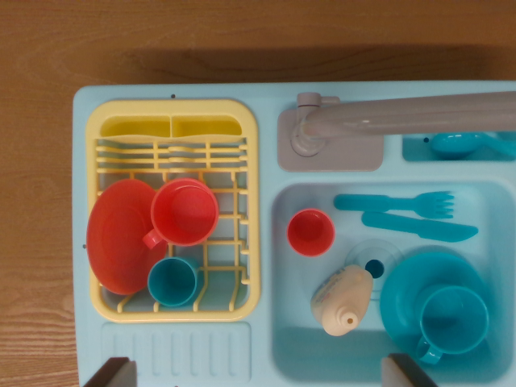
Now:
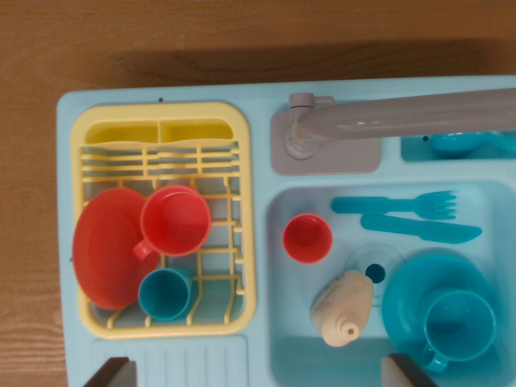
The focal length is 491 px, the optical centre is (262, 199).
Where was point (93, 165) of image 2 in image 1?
[106, 157]
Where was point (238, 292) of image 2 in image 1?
[243, 281]
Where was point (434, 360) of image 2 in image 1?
[429, 353]
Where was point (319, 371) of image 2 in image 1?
[318, 360]
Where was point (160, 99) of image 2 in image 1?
[173, 95]
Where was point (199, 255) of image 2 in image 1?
[206, 246]
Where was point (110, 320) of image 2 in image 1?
[120, 305]
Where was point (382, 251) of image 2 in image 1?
[382, 248]
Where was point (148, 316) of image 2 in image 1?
[157, 302]
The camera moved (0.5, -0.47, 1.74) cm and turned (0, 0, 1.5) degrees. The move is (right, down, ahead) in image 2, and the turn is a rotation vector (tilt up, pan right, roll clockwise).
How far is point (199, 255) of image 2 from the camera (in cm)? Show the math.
In image 1: (206, 246)
Lens distortion: small
With the camera's turn undone = (206, 246) rotated by (0, 0, -1.5) degrees = (207, 247)
Shift in x = 207 - 199 = 8 px, too small to triangulate
Depth by eye ≈ 44.5 cm
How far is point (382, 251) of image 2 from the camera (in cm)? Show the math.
In image 1: (382, 248)
Lens distortion: small
With the camera's turn undone = (382, 248) rotated by (0, 0, -1.5) degrees = (383, 245)
Shift in y = 245 - 251 = -6 px, too small to triangulate
Depth by eye ≈ 44.9 cm
